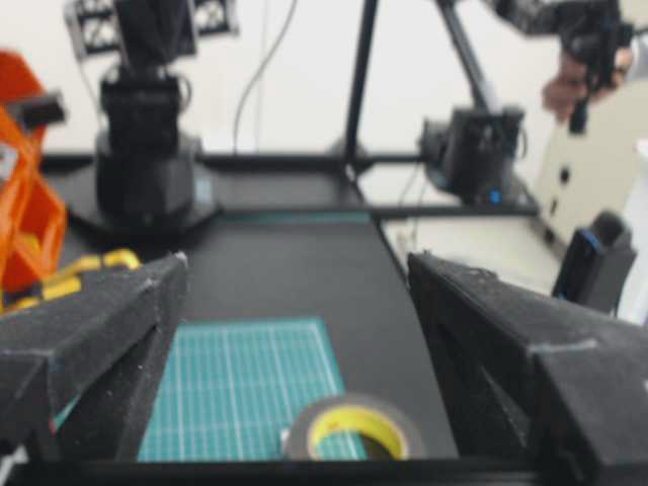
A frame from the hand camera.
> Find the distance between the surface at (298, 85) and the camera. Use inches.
Its depth is about 82.2 inches.
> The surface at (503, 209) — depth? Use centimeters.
I'd estimate 97.9 centimeters.
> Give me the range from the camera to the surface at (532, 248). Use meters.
The surface at (532, 248) sits about 2.452 meters away.
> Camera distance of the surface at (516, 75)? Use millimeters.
It's about 2334 millimeters away.
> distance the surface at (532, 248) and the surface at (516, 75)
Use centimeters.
I'd say 64.8 centimeters.
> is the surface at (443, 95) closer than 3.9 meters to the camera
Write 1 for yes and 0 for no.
1
